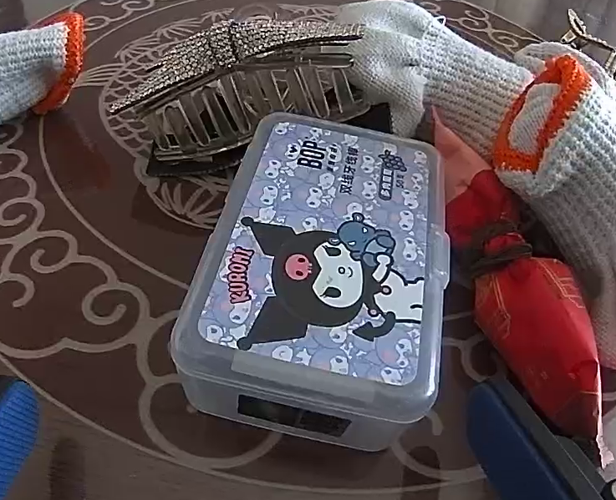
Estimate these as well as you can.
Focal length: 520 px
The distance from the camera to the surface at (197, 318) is 4 inches.
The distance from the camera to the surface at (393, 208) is 5 inches.
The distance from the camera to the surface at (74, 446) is 5 inches.
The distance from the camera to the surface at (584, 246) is 6 inches.
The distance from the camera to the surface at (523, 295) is 5 inches.
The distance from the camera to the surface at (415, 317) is 5 inches.
